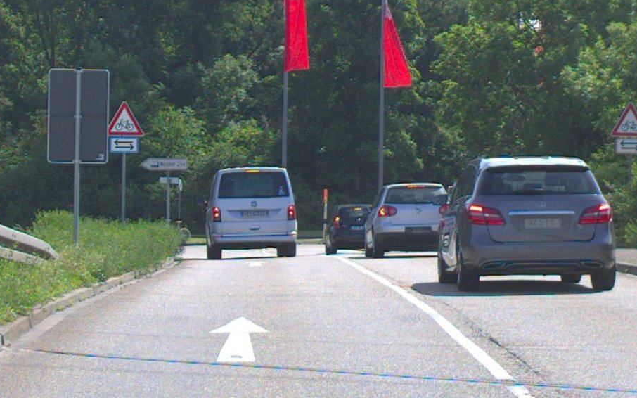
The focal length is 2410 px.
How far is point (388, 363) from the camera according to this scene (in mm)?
17293

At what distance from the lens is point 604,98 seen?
64708 mm

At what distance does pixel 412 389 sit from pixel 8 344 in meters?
3.46

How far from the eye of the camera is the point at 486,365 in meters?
17.2

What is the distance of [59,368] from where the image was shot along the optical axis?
16.6 metres

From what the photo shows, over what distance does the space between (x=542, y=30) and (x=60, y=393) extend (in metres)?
56.0

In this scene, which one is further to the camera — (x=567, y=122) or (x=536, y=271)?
(x=567, y=122)

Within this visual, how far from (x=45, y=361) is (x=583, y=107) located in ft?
166

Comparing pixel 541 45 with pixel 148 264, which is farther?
pixel 541 45

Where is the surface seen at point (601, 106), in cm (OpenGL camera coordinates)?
(783, 255, -6679)

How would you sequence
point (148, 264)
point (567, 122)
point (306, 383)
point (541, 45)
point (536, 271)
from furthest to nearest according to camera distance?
1. point (541, 45)
2. point (567, 122)
3. point (148, 264)
4. point (536, 271)
5. point (306, 383)

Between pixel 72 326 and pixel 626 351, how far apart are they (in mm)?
5038

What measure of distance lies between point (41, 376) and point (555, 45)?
54.2 m

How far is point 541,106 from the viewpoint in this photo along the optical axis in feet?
239

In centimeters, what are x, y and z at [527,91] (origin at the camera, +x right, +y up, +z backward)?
(625, 320, -7213)

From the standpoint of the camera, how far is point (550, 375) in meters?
16.5

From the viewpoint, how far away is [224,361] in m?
17.3

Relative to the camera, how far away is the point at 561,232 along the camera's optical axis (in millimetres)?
25943

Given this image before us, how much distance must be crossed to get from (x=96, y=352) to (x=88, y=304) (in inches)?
229

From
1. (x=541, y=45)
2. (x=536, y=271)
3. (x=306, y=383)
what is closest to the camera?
(x=306, y=383)

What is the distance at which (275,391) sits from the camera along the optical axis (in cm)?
1518

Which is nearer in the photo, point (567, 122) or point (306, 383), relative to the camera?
point (306, 383)

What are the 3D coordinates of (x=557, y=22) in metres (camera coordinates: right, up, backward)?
(6.91, 5.08, -69.77)
